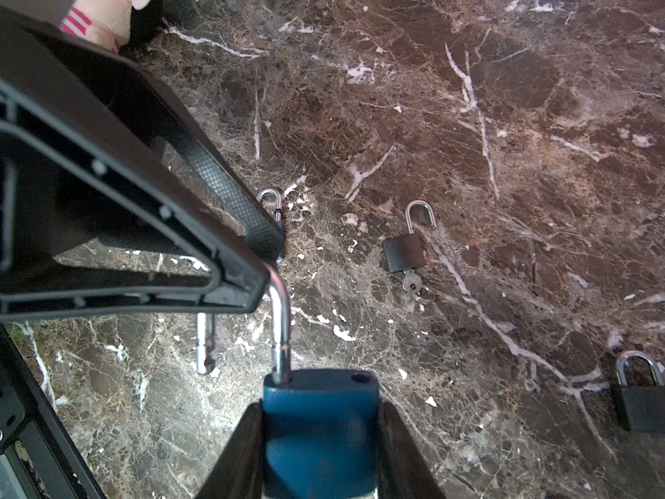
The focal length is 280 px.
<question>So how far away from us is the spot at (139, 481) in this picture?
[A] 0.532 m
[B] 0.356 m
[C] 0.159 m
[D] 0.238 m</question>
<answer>[D] 0.238 m</answer>
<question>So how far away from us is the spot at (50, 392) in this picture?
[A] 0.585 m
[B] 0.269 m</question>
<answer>[B] 0.269 m</answer>
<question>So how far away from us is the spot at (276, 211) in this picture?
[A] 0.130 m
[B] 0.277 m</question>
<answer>[B] 0.277 m</answer>
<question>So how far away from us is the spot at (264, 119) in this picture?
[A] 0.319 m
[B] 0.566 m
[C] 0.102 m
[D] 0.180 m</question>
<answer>[A] 0.319 m</answer>
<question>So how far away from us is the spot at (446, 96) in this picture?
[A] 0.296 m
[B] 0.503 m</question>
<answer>[A] 0.296 m</answer>
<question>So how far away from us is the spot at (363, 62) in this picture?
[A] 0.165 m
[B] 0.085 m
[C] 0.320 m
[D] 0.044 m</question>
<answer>[C] 0.320 m</answer>
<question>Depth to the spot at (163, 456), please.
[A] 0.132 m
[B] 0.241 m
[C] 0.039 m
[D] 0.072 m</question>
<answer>[B] 0.241 m</answer>
